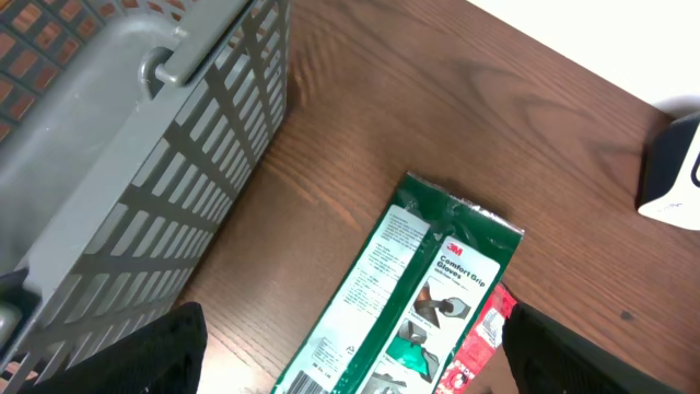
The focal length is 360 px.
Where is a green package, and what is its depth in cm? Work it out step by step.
Pixel: (380, 346)
Edge pixels: (343, 279), (458, 348)
Span in the image = sqrt((458 - 343)^2 + (348 - 279)^2) = 134 px
Actual span: about 13.3 cm
Distance = focal length * actual span / span in the image = 360 * 13.3 / 134 = 35.7 cm
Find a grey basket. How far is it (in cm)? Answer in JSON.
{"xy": [115, 71], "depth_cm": 40.5}
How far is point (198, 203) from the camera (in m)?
0.268
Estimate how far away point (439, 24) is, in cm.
47.4
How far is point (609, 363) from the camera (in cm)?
6.2
